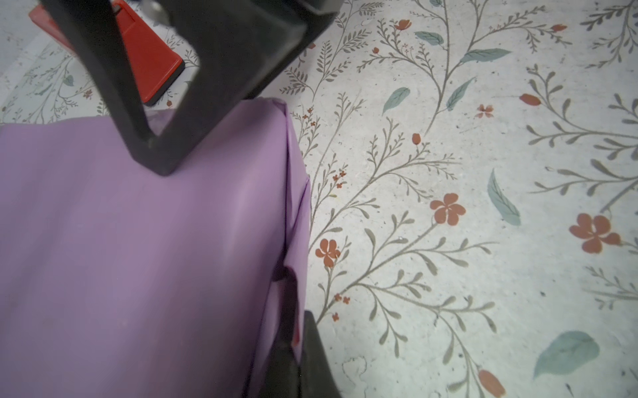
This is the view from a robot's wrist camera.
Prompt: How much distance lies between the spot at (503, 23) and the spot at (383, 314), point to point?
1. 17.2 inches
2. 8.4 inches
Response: 2. 8.4 inches

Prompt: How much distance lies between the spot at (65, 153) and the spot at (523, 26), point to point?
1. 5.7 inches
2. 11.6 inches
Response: 2. 11.6 inches

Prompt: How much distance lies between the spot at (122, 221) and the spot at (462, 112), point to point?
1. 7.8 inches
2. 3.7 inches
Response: 1. 7.8 inches

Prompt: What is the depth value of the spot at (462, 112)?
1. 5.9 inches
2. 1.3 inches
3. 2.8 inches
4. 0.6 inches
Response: 1. 5.9 inches

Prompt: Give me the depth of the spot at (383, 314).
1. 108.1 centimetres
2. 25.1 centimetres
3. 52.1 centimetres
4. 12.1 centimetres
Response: 4. 12.1 centimetres

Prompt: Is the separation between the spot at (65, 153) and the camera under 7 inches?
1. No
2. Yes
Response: 2. Yes

